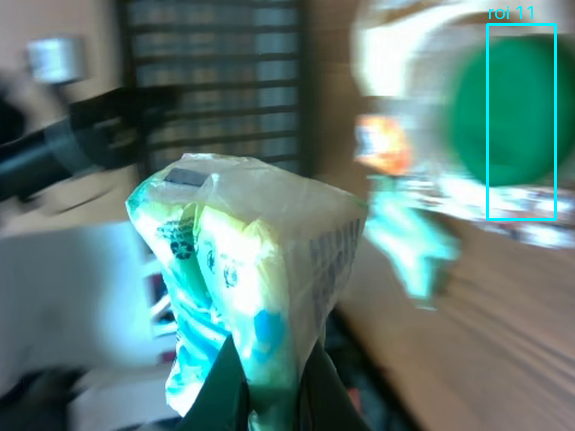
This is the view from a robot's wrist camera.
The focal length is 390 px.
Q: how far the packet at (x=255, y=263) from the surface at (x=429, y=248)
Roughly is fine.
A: 0.29 meters
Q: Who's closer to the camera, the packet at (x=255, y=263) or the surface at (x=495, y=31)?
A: the packet at (x=255, y=263)
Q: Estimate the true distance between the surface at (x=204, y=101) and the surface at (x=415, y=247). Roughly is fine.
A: 0.34 meters
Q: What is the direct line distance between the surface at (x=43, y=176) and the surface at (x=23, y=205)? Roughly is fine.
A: 0.05 meters
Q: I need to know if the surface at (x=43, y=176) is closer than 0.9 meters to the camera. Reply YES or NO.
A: YES
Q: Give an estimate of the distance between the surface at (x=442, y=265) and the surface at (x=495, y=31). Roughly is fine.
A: 0.20 meters
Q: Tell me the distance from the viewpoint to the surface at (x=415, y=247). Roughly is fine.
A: 0.35 meters
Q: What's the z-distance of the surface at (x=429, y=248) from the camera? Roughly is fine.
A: 0.33 meters
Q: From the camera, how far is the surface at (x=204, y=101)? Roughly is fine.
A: 0.52 meters
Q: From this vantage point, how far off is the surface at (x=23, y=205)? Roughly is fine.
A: 0.41 meters
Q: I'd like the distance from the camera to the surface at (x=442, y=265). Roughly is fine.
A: 0.35 meters
